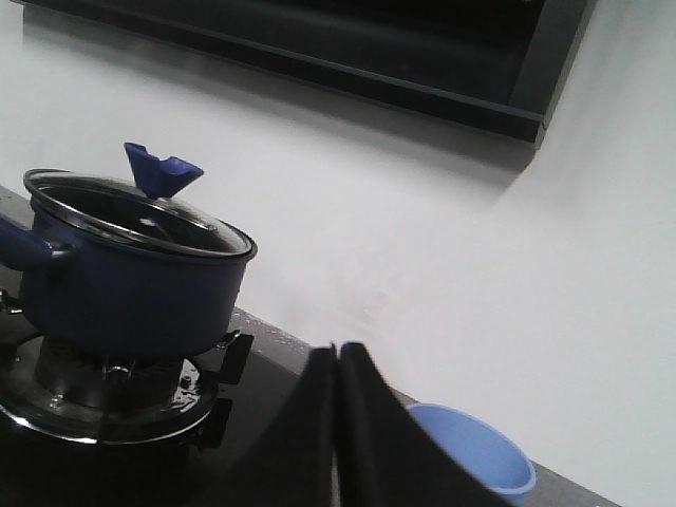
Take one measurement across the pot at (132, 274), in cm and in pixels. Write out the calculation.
Actual size ≈ 14.6 cm
Edges: (35, 219), (237, 293)
Apparent size = √((237 − 35)² + (293 − 219)²) = 215 px
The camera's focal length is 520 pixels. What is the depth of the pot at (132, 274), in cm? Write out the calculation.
Distance = focal length × actual size ÷ apparent size = 520 × 14.6 ÷ 215 = 35.3 cm
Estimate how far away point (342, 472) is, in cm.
8.9
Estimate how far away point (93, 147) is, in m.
0.78
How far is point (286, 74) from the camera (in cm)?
56.9
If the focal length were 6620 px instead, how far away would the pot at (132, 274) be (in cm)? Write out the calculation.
Distance = focal length × actual size ÷ apparent size = 6620 × 14.6 ÷ 215 = 449.5 cm
